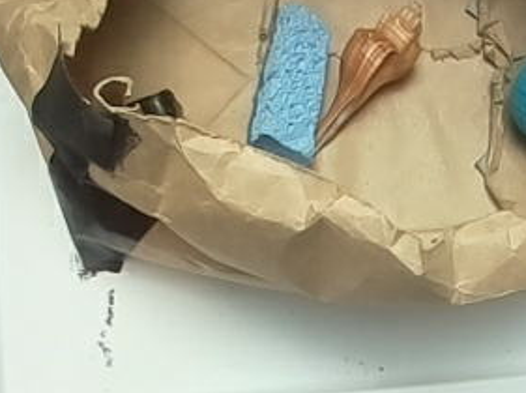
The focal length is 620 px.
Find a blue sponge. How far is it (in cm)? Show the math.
Location: (287, 116)
Opposite edges: (263, 76), (323, 89)
Span in the image = √((323 − 263)² + (89 − 76)²) = 61 px
True span ≈ 2.7 cm
Distance = focal length × true span / span in the image = 620 × 2.7 / 61 = 27.4 cm
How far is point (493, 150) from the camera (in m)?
0.289
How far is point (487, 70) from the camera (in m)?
0.295
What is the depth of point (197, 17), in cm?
29.9
